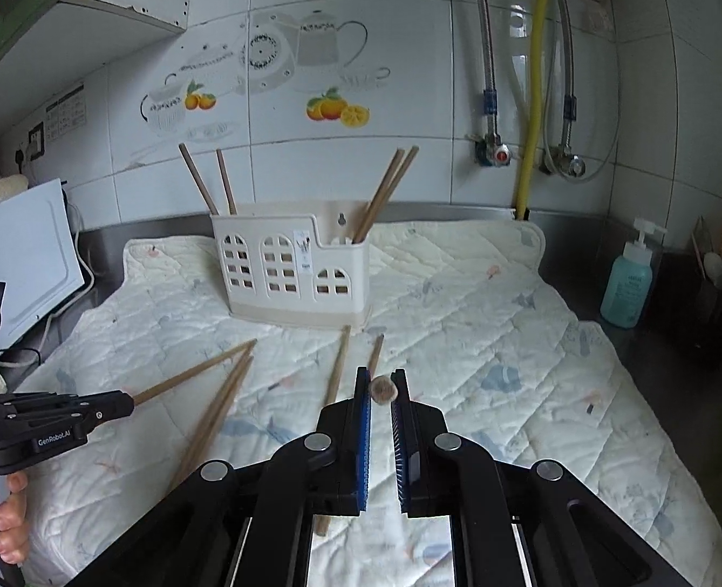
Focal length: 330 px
[request] the camera and the blue soap bottle less than 80 cm apart? Answer "absent" if you can't see it.
[reply] Yes
[request] camera to the cream utensil holder distance pls
Answer "absent" if you can't see it.
[reply] 38.0 cm
